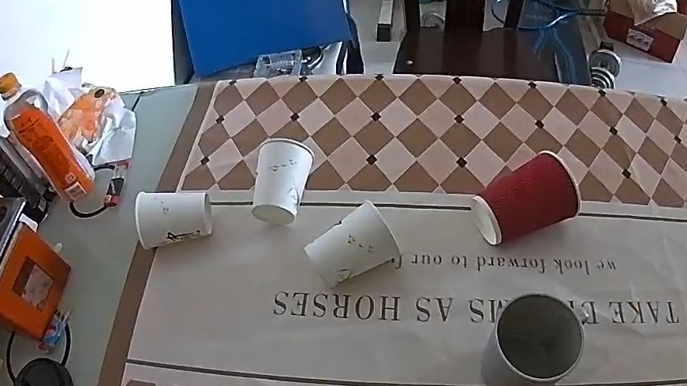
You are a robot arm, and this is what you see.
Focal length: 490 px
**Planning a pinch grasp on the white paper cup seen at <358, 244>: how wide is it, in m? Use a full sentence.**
Edge to edge, the white paper cup seen at <358, 244> spans 0.060 meters.

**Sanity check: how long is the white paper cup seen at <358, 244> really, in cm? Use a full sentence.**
End to end, the white paper cup seen at <358, 244> spans about 9.1 centimeters.

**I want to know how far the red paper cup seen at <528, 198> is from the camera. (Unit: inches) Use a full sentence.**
Relative to the camera, the red paper cup seen at <528, 198> sits at a depth of 20.8 inches.

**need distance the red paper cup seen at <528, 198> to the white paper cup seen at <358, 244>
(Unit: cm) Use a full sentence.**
Between the red paper cup seen at <528, 198> and the white paper cup seen at <358, 244>, the distance is 19.8 centimeters.

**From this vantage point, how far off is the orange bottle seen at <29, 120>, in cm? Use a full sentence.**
The orange bottle seen at <29, 120> is at a depth of 50.2 centimeters.

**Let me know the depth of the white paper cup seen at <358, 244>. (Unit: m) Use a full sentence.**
The range from the camera to the white paper cup seen at <358, 244> is 0.522 meters.

